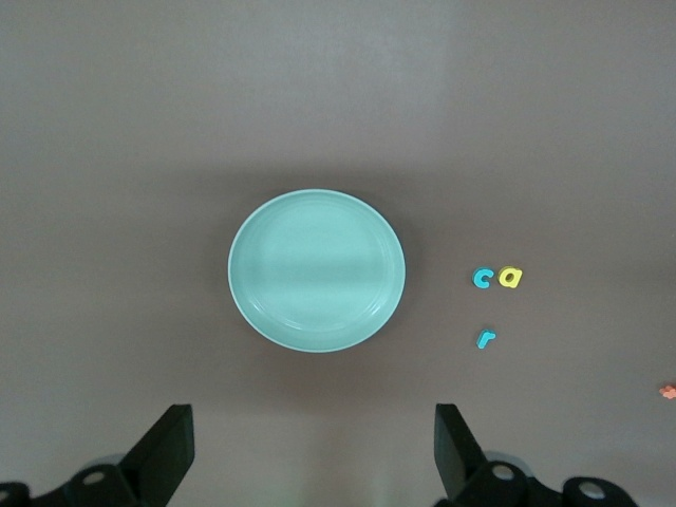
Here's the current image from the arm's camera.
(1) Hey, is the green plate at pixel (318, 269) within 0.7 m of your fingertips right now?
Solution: yes
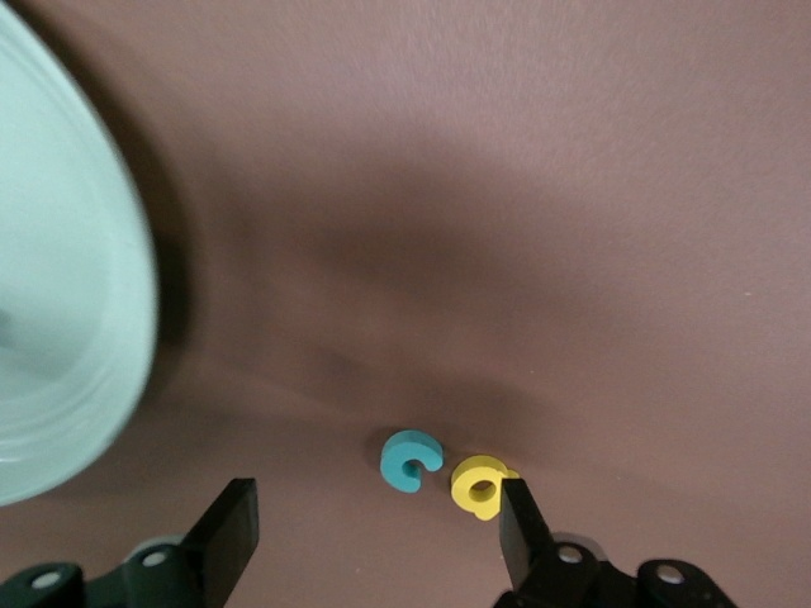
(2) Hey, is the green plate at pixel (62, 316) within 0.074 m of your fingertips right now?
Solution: no
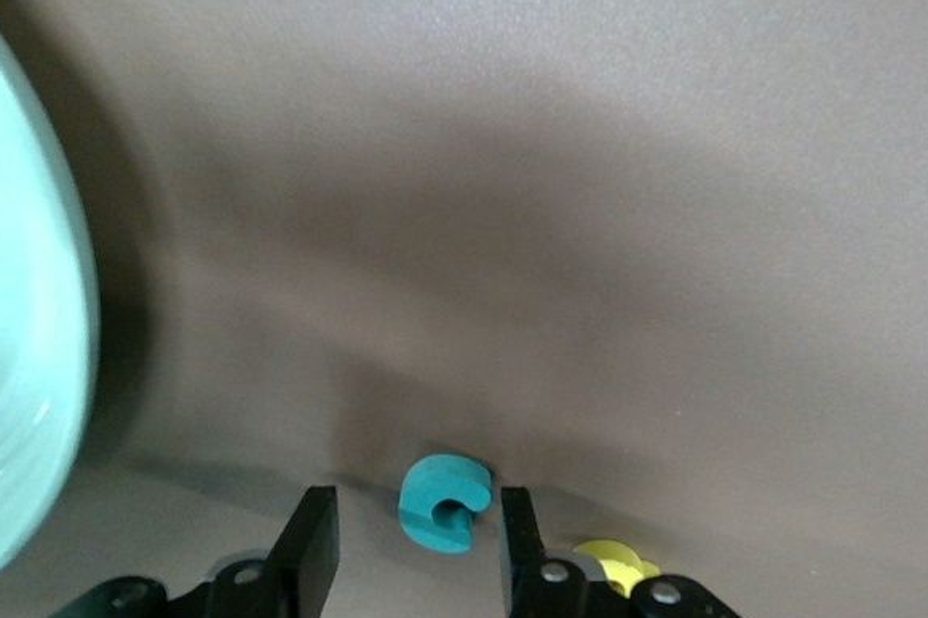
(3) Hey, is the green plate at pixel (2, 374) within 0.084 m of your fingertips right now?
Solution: no
